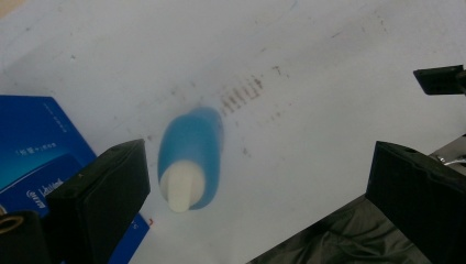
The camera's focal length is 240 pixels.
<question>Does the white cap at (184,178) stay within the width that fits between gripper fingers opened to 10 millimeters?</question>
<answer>no</answer>
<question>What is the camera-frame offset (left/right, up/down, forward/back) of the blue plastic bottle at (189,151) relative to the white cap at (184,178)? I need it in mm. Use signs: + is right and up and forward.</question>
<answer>1, 18, 17</answer>
